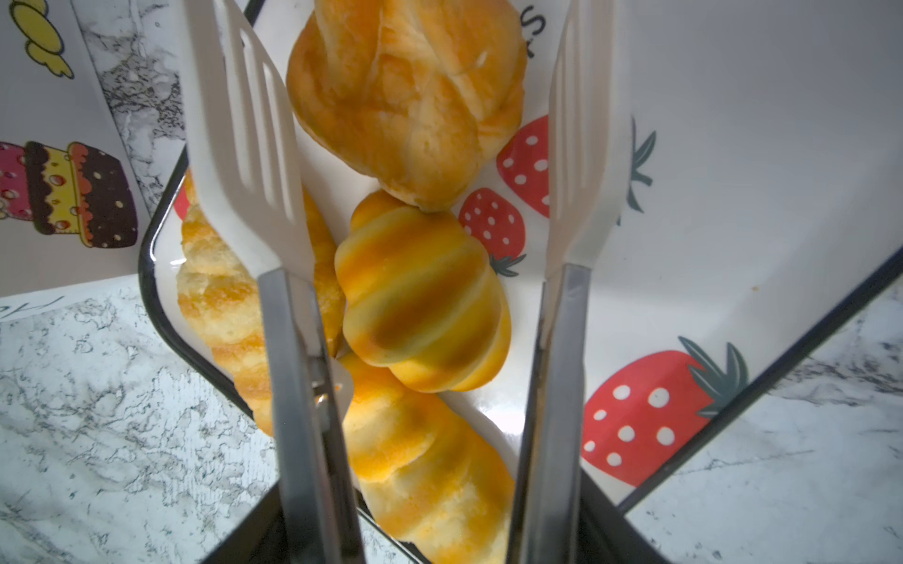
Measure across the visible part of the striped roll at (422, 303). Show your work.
Physical span ~ 7.0 cm
Edge pixels: (412, 207), (433, 392)
Span in pixels = sqrt((433 - 412)**2 + (392 - 207)**2) = 186 px
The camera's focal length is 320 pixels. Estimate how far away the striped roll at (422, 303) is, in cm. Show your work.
Distance = focal length * physical span / span in pixels = 320 * 7.0 / 186 = 12.0 cm
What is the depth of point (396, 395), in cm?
14.5
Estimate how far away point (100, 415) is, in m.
0.217
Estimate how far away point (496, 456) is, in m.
0.157
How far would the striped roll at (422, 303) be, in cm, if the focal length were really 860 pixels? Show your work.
Distance = focal length * physical span / span in pixels = 860 * 7.0 / 186 = 32.4 cm
